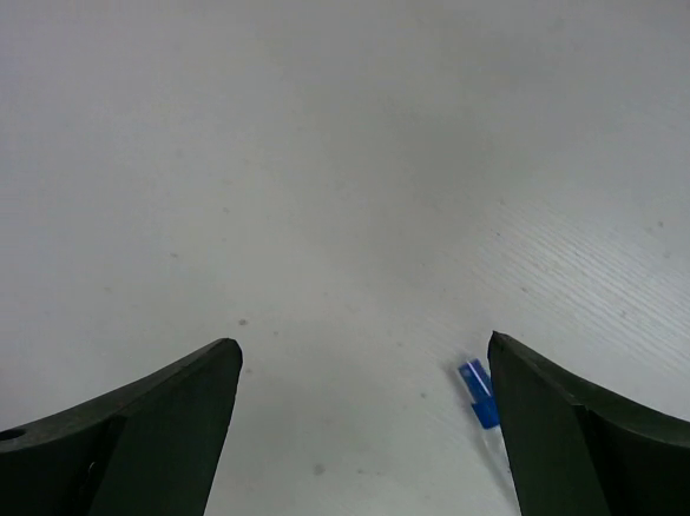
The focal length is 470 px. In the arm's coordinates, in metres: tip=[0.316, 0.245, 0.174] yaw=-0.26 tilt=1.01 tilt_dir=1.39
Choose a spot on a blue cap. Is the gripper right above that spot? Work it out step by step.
Blue cap: pixel (478, 382)
Spot straight below the gripper: (406, 346)
Offset right in the image ≈ 0.044 m
Offset up in the image ≈ -0.021 m
Image right, in the arm's axes = (cos(yaw), sin(yaw)) = (cos(-0.26), sin(-0.26)) = (0.966, -0.257)
Image up, in the arm's axes = (-sin(yaw), cos(yaw)) = (0.257, 0.966)
Move = offset right × image right + offset up × image up = 0.044 × (0.966, -0.257) + (-0.021) × (0.257, 0.966) = (0.037, -0.032) m
New position = tip + move = (0.316, 0.245) + (0.037, -0.032) = (0.353, 0.213) m
Length of the move = √(0.037² + (-0.032)²) = 0.049 m
Lined up (within 0.02 m)? 0.049 ≥ 0.02, so no
